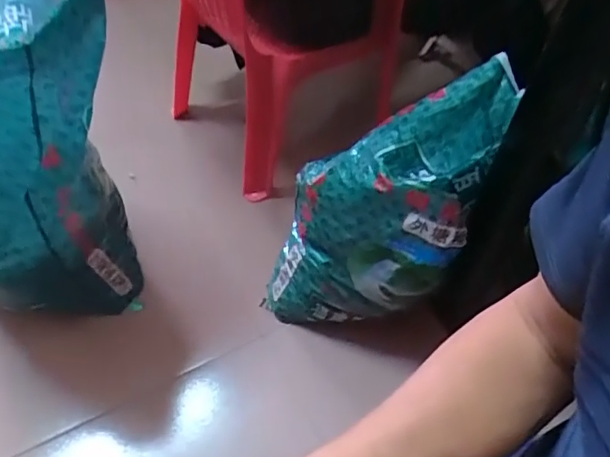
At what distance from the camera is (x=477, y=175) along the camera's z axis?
0.751 metres

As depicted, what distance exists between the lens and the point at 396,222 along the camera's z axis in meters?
0.786

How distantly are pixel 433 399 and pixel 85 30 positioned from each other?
566mm

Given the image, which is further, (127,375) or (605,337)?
(127,375)

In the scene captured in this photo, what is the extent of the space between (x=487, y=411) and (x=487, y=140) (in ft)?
1.812

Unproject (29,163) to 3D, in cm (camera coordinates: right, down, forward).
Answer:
(-35.7, -8.5, 71.8)

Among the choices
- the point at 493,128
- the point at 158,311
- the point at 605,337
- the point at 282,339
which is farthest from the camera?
the point at 158,311

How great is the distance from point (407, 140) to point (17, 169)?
1.724 feet

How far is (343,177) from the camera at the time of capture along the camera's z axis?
2.659 feet

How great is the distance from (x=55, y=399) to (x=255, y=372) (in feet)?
1.475

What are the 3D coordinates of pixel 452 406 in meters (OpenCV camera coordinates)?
(0.098, 0.118, 0.367)

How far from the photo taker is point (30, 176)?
733 mm

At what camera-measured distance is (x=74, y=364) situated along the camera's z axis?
3.556 feet

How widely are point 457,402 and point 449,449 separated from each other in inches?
1.19

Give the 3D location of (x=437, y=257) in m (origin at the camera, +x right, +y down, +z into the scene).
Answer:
(0.188, 0.042, 0.785)

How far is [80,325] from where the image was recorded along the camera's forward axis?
1029mm

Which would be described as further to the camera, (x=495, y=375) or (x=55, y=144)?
(x=55, y=144)

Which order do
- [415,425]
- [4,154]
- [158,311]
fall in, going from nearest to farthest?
[415,425] → [4,154] → [158,311]

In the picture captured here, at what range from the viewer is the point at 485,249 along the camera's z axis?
87.0 centimetres

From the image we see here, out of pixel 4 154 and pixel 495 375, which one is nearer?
pixel 495 375

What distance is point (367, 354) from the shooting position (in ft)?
3.314

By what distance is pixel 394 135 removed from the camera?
78.6 cm

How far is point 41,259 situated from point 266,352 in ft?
1.306
